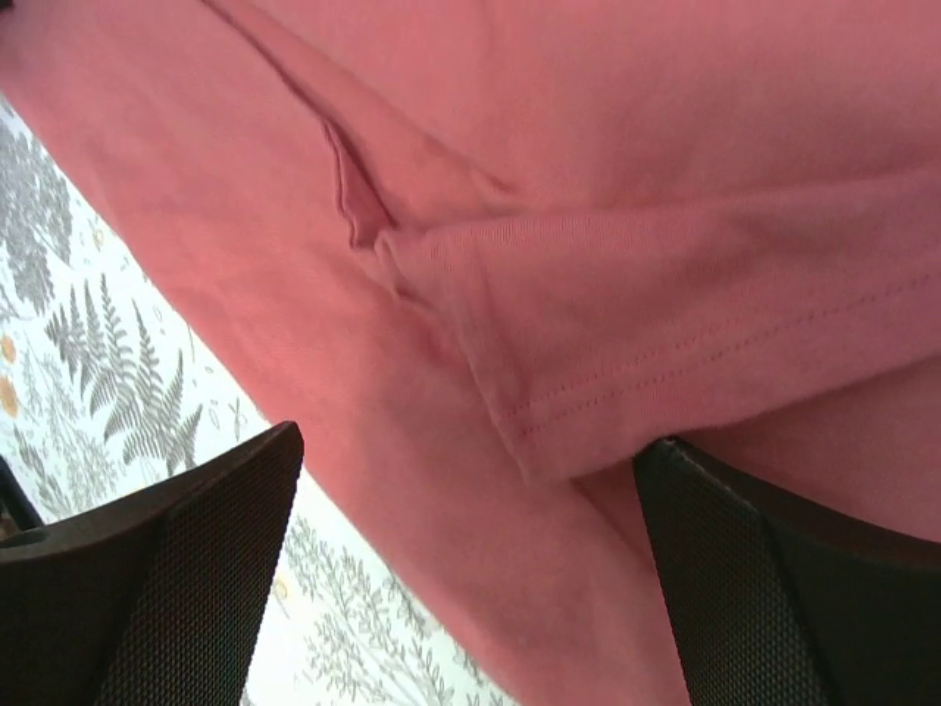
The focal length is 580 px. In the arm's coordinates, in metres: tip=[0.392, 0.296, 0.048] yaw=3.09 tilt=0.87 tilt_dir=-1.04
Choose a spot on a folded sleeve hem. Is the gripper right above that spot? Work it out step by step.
Folded sleeve hem: at (618, 368)
Going straight down, the gripper lands at: (484, 425)
Error right in the picture: about 0.034 m
Error up in the picture: about 0.019 m
Picture right, in the arm's axes = (cos(yaw), sin(yaw)) = (cos(3.09), sin(3.09)) = (-0.999, 0.052)
Picture up, in the arm's axes = (-sin(yaw), cos(yaw)) = (-0.052, -0.999)
Move = error right * picture right + error up * picture up = 0.034 * (-0.999, 0.052) + 0.019 * (-0.052, -0.999) = (-0.035, -0.017) m
Target = tip + move = (0.392, 0.296) + (-0.035, -0.017) = (0.357, 0.279) m
Distance to move = sqrt((-0.035)^2 + (-0.017)^2) = 0.039 m
Lined up (within 0.02 m)? 0.039 >= 0.02, so no
